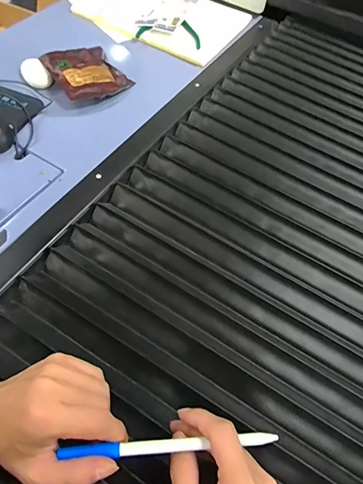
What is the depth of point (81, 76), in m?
0.64
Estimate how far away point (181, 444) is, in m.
0.28
